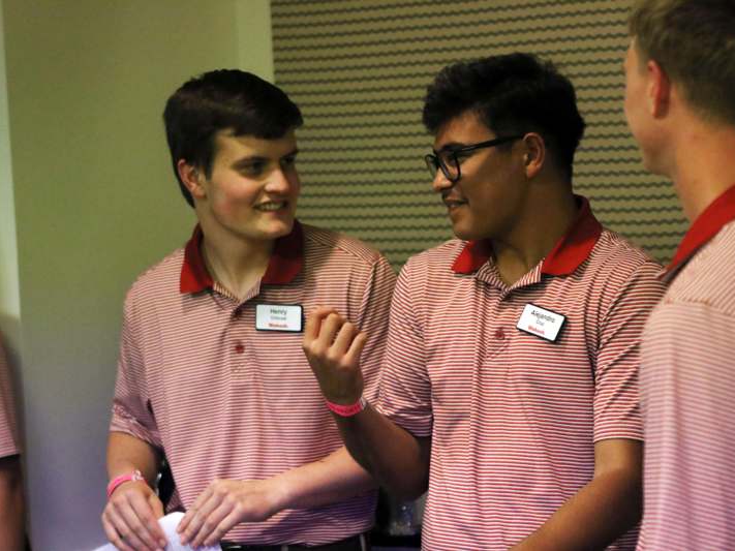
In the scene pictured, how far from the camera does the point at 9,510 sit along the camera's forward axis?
2888 mm

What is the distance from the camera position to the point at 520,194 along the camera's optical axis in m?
2.33

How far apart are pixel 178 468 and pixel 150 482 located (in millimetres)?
187

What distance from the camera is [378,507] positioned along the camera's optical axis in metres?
3.04

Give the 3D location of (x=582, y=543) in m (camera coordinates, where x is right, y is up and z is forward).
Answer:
(0.42, -0.53, 2.08)

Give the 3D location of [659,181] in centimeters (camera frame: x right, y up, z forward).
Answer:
(88, 28, 317)

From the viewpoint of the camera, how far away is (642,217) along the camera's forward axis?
320 cm

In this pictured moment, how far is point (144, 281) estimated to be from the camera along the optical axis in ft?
9.74

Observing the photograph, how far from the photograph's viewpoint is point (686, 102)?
1568 millimetres

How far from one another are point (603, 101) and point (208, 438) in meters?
1.56

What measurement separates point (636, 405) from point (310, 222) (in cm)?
178

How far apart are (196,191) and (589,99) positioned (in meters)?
1.24

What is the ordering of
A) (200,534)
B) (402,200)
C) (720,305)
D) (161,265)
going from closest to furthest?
(720,305), (200,534), (161,265), (402,200)

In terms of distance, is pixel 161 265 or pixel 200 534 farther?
pixel 161 265

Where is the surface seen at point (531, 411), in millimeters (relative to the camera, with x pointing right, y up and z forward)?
(348, -289, 2232)

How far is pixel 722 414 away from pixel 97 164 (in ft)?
7.77

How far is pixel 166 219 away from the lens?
3612mm

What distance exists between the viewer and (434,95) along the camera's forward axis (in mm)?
2419

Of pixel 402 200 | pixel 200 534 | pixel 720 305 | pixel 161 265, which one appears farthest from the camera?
pixel 402 200

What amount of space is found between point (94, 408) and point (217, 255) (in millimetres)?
764

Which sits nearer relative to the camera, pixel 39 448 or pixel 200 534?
pixel 200 534

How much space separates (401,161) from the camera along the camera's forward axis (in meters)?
3.50

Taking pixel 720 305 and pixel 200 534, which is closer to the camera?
pixel 720 305
